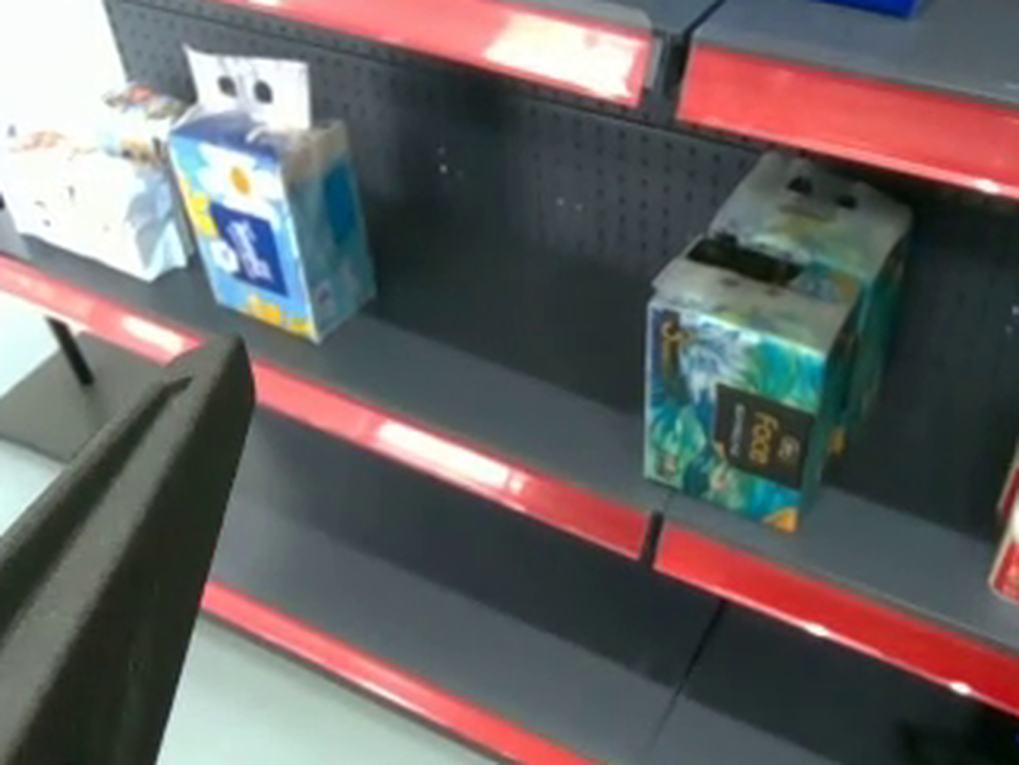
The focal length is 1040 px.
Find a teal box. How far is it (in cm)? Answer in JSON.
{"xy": [746, 341], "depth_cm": 69.4}
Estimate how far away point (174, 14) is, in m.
1.09
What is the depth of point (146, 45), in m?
1.13
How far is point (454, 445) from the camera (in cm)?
86.1
